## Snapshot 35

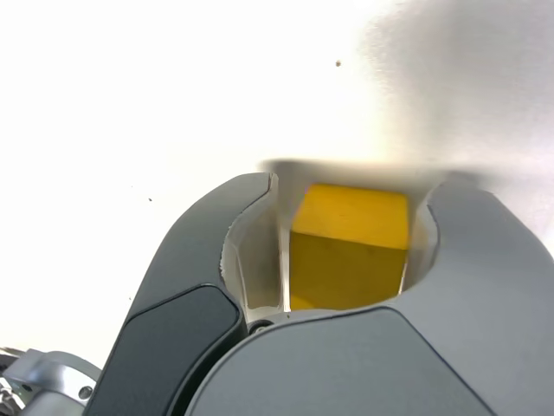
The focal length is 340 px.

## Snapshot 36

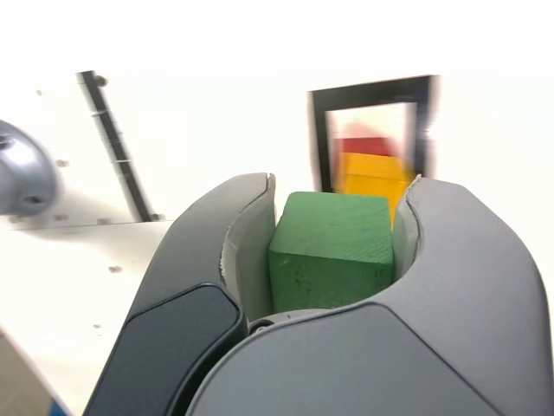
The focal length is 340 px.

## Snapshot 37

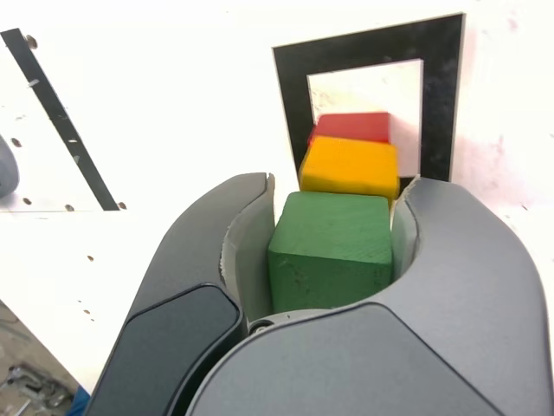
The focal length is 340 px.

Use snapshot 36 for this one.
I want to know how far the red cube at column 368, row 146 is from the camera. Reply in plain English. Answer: Measured from the camera, the red cube at column 368, row 146 is 11.2 in away.
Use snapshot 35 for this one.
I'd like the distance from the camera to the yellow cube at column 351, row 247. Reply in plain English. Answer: The distance between the lens and the yellow cube at column 351, row 247 is 4.2 in.
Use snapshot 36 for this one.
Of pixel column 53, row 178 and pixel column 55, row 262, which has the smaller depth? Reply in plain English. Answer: Of pixel column 53, row 178 and pixel column 55, row 262, the one in front from the camera's view is pixel column 53, row 178.
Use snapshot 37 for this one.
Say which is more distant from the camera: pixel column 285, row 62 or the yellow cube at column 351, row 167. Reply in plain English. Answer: In terms of distance to the camera, between pixel column 285, row 62 and the yellow cube at column 351, row 167 the larger belongs to pixel column 285, row 62.
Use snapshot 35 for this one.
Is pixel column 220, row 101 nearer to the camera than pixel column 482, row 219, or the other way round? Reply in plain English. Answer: Of pixel column 482, row 219 and pixel column 220, row 101, the lower depth value goes to pixel column 482, row 219.
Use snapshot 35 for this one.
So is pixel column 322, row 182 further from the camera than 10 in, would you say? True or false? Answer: false
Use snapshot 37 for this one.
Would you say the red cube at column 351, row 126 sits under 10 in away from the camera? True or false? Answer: true
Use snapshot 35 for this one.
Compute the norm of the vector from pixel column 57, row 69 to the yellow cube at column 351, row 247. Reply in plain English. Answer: The vector from pixel column 57, row 69 to the yellow cube at column 351, row 247 has a length of 6.1 in.
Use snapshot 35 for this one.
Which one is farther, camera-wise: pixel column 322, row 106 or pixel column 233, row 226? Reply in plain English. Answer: Of the two, pixel column 322, row 106 and pixel column 233, row 226, the farther is pixel column 322, row 106.
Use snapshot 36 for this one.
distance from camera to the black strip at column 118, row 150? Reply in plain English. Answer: Looking through the camera, the black strip at column 118, row 150 is about 12.5 in away.
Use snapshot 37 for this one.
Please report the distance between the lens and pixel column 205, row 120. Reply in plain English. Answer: The depth of pixel column 205, row 120 is 9.0 in.
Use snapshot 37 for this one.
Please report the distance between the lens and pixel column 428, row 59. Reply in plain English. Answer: The photo places pixel column 428, row 59 at a depth of 6.9 in.
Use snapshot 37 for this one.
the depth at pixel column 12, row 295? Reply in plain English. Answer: The scene depth at pixel column 12, row 295 is 18.1 in.
